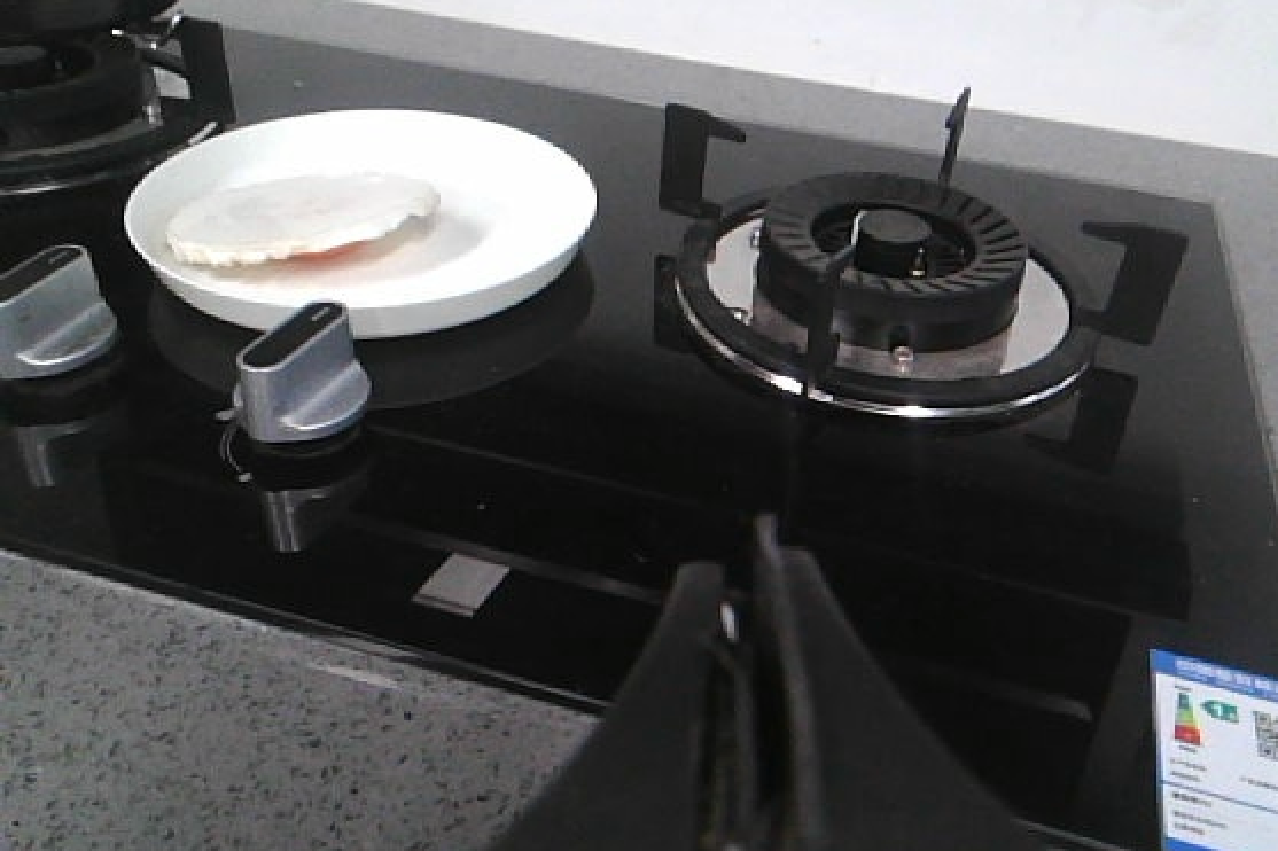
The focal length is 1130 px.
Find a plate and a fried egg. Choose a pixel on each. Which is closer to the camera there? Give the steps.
Plate: at (517, 203), depth: about 51.2 cm
Fried egg: at (308, 214), depth: about 45.9 cm
Depths: 45.9 < 51.2
Answer: fried egg
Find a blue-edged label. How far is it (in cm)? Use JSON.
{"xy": [1251, 803], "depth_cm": 28.2}
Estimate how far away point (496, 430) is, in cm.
38.5
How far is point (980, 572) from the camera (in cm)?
34.5
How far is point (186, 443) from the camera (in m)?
0.37
